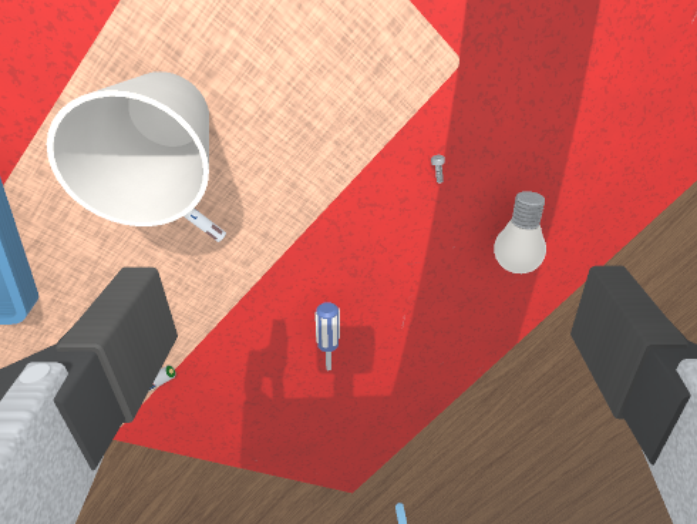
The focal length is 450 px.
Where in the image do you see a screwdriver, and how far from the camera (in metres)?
(327, 329), 0.449 metres

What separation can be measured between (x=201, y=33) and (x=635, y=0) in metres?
0.325

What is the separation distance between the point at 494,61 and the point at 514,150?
0.081 m

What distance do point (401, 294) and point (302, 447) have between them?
267mm

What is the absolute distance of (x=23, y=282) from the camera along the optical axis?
0.387 m

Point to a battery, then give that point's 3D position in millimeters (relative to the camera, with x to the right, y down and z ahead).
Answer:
[205, 225], at (-117, -31, 380)

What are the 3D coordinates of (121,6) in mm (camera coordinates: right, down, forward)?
(-145, -165, 291)

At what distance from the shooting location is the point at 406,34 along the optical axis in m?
0.317

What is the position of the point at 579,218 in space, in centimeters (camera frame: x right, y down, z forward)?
(23.5, -4.4, 43.5)

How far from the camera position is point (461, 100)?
351 mm

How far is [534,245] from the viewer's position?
0.394 m

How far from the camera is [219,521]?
98.26 inches

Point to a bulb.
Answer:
(522, 235)

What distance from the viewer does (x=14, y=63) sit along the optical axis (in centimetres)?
30.5

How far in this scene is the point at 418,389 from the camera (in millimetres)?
559

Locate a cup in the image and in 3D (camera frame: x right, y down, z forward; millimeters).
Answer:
[134, 150], at (-148, -79, 321)

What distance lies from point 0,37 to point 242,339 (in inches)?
12.06

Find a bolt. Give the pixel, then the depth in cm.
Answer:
(438, 167), 37.5 cm

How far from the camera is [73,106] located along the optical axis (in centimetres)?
23.5
